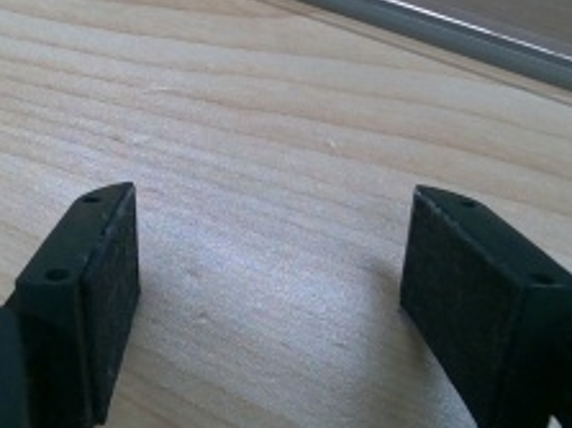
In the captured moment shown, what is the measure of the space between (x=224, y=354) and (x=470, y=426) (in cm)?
4.4

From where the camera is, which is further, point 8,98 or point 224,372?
point 8,98

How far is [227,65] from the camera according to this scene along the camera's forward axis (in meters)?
0.14

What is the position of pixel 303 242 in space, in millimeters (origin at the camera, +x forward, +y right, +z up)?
(115, 3, -6)

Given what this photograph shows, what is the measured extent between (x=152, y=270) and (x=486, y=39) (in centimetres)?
10.2

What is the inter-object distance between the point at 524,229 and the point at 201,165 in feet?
0.23

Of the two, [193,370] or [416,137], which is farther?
[416,137]

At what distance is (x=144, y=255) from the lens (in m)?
0.11

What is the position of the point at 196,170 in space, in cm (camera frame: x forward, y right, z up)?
(12.1, -2.0, 1.0)

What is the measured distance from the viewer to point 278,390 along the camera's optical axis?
0.327ft

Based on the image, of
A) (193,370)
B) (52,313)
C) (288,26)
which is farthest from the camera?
(288,26)

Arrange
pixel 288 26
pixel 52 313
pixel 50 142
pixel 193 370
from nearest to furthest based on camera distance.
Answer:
1. pixel 52 313
2. pixel 193 370
3. pixel 50 142
4. pixel 288 26

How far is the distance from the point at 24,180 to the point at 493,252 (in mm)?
93

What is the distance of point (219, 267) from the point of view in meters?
0.11

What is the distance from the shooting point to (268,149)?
0.410ft

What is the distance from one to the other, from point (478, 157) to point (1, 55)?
0.12 meters

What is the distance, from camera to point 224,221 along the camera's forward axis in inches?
4.52

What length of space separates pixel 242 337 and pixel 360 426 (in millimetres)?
26

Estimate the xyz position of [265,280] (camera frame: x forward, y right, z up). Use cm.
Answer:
(11.0, -0.4, -1.3)

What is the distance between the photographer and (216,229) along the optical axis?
114 millimetres

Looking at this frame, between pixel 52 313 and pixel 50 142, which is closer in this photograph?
pixel 52 313

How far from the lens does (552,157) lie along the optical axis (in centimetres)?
13.1

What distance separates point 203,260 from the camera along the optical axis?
110 millimetres
